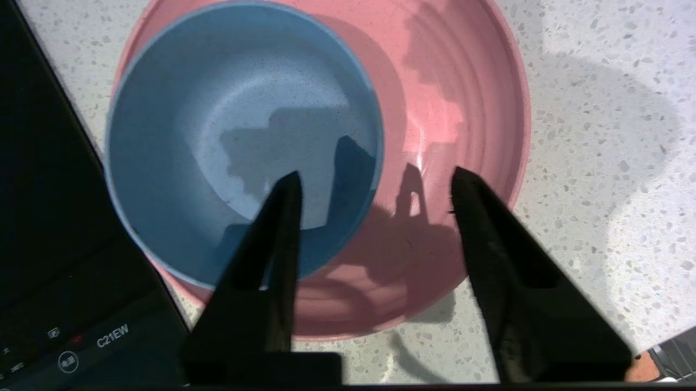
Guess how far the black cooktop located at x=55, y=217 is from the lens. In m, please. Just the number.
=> 0.215
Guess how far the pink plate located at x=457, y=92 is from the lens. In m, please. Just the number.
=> 0.181
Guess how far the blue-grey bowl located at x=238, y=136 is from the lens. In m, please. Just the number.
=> 0.193
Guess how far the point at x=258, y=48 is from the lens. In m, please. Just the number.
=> 0.167
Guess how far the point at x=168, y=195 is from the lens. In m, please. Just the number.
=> 0.177
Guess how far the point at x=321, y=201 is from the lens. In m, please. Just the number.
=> 0.189
